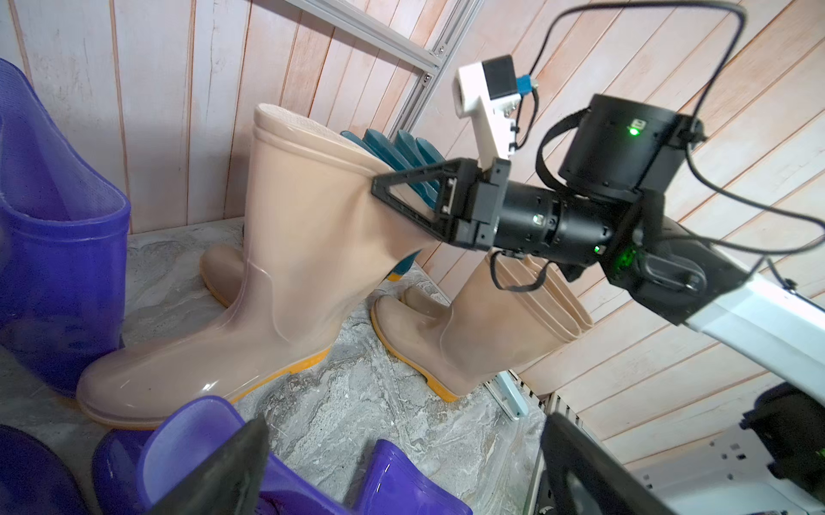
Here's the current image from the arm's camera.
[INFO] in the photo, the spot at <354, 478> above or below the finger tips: below
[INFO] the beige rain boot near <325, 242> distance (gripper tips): 20.0cm
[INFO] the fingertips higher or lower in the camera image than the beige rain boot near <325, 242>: lower
